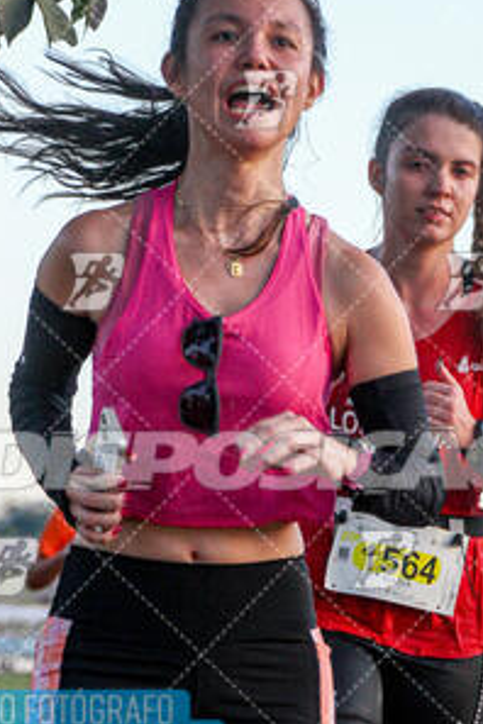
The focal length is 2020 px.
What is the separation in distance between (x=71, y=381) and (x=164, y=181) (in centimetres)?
70

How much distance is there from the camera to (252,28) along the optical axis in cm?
327

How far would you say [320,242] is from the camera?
323 cm

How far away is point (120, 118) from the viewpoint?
12.7 feet

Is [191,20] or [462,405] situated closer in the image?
[191,20]

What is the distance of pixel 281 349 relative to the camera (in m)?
3.06

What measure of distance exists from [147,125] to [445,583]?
1.13 metres

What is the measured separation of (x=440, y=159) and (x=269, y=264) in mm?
1196

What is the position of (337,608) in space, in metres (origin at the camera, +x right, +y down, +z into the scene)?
(0.20, 0.50, 4.13)

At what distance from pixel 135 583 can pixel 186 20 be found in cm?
98

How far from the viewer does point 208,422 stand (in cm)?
294

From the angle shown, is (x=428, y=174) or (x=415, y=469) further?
(x=428, y=174)

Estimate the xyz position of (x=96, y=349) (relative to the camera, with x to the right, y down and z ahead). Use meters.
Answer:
(-0.22, -0.02, 3.10)

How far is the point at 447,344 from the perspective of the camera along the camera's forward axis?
169 inches

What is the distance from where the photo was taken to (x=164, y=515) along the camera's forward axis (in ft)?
9.96

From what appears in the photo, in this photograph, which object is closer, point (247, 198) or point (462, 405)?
point (247, 198)

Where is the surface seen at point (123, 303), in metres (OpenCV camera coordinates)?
(-0.18, -0.09, 3.11)

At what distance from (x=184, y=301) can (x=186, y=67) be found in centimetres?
48

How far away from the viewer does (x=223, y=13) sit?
330 centimetres

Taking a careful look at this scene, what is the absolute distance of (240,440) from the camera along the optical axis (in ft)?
9.55

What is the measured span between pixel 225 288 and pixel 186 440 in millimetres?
296
